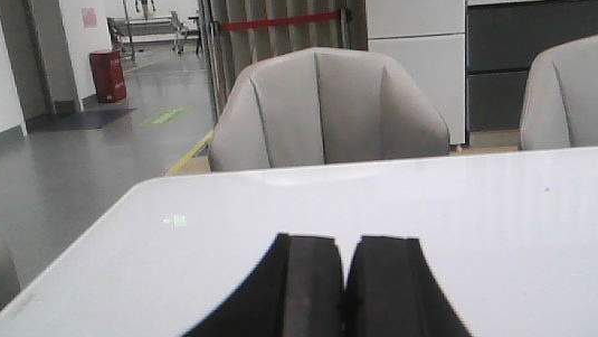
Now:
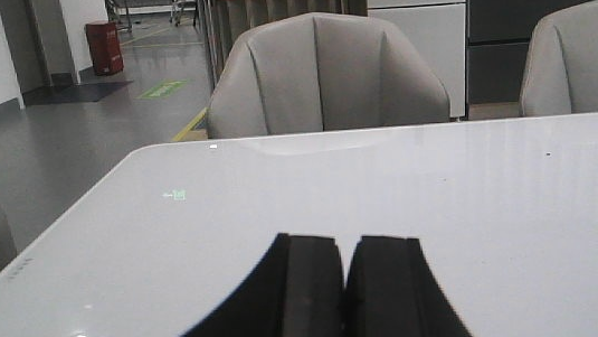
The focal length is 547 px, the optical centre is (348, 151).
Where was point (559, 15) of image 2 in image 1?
[556, 50]
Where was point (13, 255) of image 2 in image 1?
[17, 290]
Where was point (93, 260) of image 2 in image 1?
[97, 296]
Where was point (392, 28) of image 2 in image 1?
[393, 63]
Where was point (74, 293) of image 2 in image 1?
[78, 331]
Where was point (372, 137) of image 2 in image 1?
[374, 170]
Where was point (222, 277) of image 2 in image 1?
hidden
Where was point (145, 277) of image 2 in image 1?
[149, 314]
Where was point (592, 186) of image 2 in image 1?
[592, 222]
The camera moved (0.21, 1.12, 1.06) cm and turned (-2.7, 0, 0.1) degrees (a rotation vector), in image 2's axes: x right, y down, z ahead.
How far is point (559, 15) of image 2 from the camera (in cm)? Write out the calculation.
In image 1: (556, 50)
Lens distortion: small
Corrected for the turn = (556, 50) rotated by (2.7, 0, -0.1) degrees = (558, 23)
Disparity in y = 23 − 15 = 8 px, too small to triangulate
Estimated depth ≈ 108.5 cm
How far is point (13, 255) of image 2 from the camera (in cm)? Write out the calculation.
In image 1: (17, 290)
Lens distortion: small
Corrected for the turn = (17, 290) rotated by (2.7, 0, -0.1) degrees = (21, 263)
Disparity in x = 21 − 13 = 8 px, too small to triangulate
Estimated depth ≈ 70.6 cm
